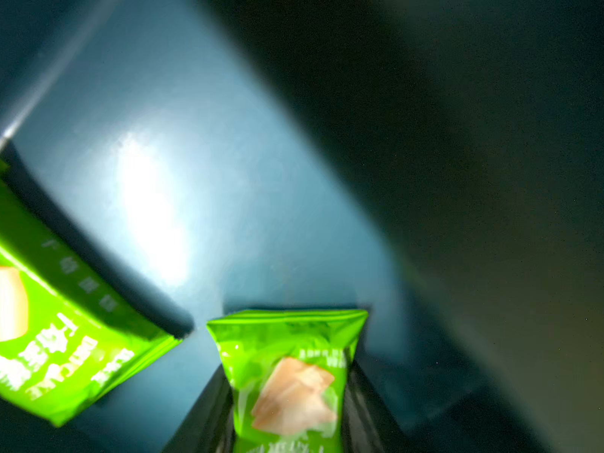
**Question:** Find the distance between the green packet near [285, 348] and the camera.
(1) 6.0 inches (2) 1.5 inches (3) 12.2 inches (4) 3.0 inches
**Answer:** 4

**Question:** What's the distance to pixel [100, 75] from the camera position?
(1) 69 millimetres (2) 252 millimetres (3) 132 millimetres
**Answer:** 1

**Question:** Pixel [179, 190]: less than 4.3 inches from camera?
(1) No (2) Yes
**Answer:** 2

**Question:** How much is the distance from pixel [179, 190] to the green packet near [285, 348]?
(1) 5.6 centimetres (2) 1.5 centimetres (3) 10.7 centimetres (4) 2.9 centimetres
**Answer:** 1

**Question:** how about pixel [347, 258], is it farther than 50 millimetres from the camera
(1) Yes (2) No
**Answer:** 1

